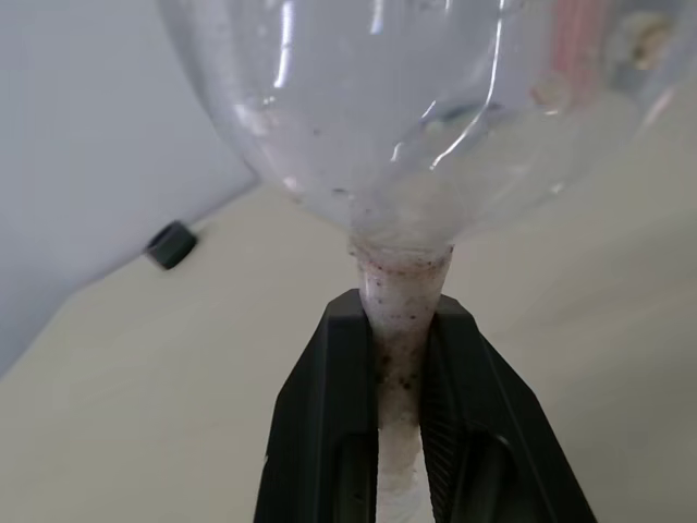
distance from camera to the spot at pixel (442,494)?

It's about 2.7 in away.

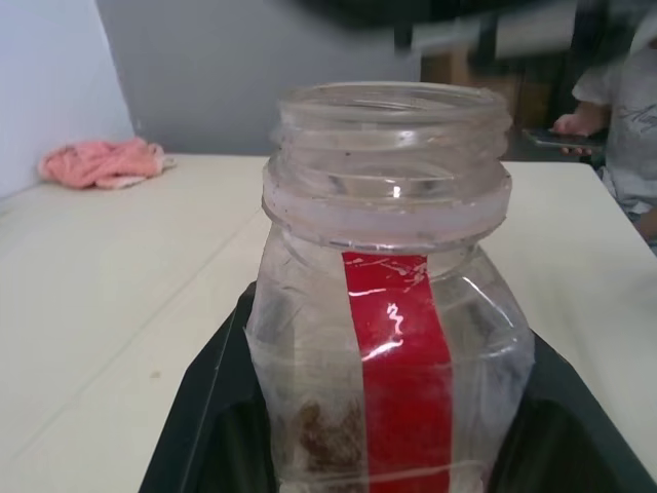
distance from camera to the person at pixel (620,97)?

It's about 35.5 in away.

